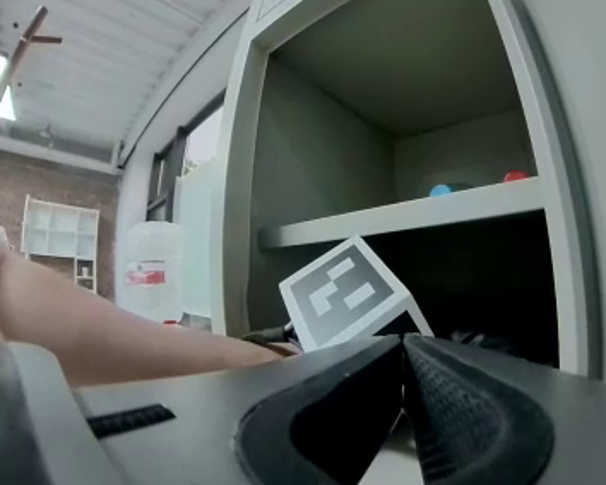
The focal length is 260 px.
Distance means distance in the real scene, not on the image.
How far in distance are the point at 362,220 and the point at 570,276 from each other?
0.499 feet

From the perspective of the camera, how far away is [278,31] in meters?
0.243

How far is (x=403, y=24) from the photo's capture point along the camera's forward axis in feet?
0.706

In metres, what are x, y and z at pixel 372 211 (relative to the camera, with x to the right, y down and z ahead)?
(0.052, -0.023, 0.193)

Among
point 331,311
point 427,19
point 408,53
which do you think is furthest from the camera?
point 408,53

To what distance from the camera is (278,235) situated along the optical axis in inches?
10.78

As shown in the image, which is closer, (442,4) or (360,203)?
(442,4)

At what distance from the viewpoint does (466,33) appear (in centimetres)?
20.3

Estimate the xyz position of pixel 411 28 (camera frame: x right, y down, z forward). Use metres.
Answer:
(0.105, -0.246, 0.218)

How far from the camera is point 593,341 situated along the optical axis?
0.055 meters

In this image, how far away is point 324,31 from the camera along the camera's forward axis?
0.249 meters

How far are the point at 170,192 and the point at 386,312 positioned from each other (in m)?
3.152

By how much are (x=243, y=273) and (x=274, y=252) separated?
4.6 cm

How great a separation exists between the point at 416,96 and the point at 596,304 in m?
0.422

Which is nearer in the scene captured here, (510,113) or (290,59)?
(290,59)

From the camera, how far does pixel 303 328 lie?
150 mm

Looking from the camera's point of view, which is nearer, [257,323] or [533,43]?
[533,43]

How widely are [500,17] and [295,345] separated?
231mm

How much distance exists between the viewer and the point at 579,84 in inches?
1.95

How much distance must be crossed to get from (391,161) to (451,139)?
145 millimetres

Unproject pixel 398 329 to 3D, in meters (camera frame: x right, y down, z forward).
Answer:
(0.049, 0.049, 0.133)

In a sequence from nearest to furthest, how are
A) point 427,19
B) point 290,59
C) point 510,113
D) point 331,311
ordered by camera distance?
1. point 331,311
2. point 427,19
3. point 290,59
4. point 510,113

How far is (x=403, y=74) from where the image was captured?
31.0cm
